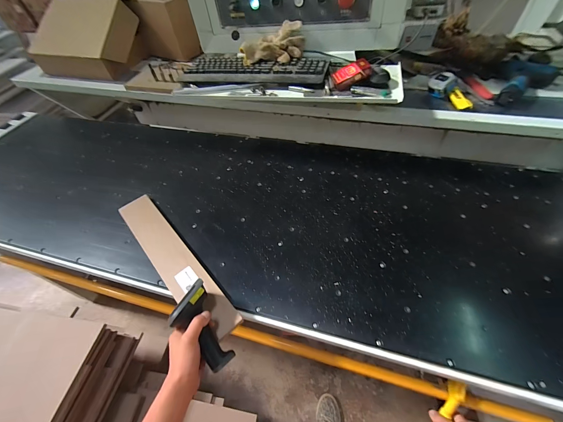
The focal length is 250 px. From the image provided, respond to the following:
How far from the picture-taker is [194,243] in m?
0.651

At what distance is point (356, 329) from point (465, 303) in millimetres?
233

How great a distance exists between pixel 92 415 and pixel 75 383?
0.167 meters

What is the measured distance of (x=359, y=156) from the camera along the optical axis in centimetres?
82.8

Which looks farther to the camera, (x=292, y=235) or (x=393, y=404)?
(x=393, y=404)

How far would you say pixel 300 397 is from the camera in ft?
4.048

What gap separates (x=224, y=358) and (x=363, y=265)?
13.97 inches

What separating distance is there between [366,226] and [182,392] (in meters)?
0.520

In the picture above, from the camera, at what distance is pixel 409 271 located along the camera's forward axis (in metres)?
0.575

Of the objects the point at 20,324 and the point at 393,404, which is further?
the point at 393,404

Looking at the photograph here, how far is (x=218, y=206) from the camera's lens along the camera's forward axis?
28.95 inches

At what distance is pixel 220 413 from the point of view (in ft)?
3.421

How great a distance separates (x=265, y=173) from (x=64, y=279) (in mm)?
756

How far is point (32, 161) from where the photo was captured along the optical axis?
0.912 meters

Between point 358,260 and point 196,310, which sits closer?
point 196,310

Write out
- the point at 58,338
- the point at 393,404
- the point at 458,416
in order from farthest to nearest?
the point at 393,404 → the point at 58,338 → the point at 458,416

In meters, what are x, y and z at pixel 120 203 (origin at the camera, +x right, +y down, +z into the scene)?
(-0.485, -0.022, 0.757)

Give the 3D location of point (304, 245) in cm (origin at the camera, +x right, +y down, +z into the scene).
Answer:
(5.9, 8.7, 63.3)

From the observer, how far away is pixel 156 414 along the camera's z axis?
377 millimetres

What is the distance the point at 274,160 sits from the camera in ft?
2.784

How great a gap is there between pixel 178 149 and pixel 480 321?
3.190ft

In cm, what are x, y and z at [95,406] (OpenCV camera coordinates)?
(-66.2, 69.6, 89.2)

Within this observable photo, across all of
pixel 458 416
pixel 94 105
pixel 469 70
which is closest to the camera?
pixel 458 416
